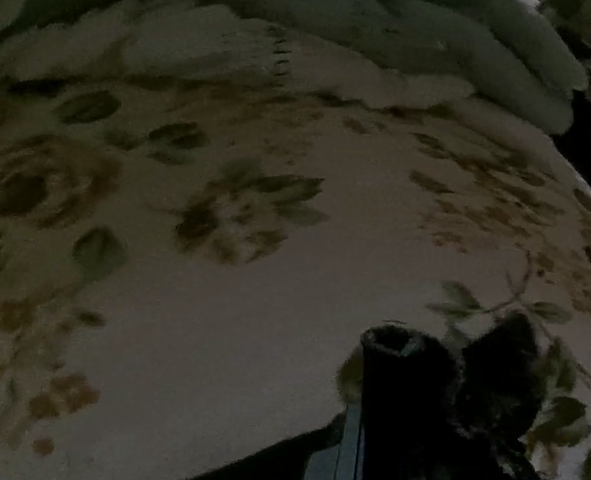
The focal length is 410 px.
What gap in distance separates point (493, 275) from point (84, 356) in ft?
1.29

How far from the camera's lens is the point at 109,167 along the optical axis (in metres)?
0.35

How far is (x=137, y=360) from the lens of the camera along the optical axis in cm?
23.8

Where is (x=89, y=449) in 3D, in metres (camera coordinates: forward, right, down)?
(0.188, -0.123, 0.108)

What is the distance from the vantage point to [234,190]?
0.38 metres

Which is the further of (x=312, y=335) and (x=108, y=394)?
(x=312, y=335)

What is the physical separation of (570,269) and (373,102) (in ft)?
1.26

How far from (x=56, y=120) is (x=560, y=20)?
2.39 m

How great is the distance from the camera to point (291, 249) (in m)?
0.35

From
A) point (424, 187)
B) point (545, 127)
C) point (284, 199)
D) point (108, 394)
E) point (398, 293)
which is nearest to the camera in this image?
point (108, 394)

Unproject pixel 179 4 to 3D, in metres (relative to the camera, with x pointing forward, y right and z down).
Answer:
(0.439, -0.157, -0.297)

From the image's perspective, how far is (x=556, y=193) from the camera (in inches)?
25.53

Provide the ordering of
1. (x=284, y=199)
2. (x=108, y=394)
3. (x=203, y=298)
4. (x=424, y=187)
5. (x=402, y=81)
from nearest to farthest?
1. (x=108, y=394)
2. (x=203, y=298)
3. (x=284, y=199)
4. (x=424, y=187)
5. (x=402, y=81)

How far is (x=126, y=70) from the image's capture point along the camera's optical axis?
44.1 cm

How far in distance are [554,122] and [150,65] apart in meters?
0.74

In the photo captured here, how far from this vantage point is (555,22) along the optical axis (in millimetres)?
1694

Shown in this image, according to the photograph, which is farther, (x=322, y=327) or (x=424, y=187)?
(x=424, y=187)

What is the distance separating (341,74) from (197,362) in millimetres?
465

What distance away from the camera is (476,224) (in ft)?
1.54

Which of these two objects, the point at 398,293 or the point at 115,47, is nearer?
the point at 398,293

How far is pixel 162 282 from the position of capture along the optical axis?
28.5cm

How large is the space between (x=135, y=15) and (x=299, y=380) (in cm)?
46.5

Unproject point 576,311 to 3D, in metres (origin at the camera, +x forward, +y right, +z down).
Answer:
(0.408, 0.339, 0.076)
